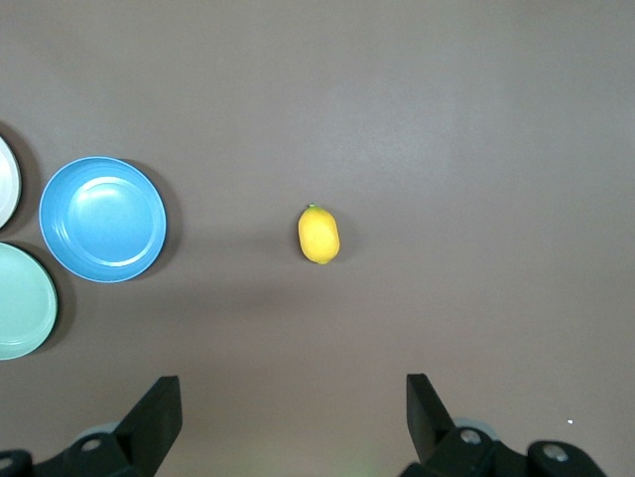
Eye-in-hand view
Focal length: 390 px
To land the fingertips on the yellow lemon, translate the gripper 0.4 in right, 1.4 in up and 16.2 in forward.
